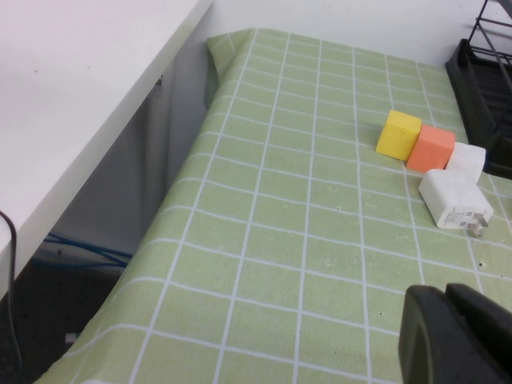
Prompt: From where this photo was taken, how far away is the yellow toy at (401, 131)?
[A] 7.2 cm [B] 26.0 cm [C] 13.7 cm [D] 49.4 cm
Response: D

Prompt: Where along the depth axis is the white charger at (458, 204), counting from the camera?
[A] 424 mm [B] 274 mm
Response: A

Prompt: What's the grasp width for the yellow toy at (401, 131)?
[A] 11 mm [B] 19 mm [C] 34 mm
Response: C

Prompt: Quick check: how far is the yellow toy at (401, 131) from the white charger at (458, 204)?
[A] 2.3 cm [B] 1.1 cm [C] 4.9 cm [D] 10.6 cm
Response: D

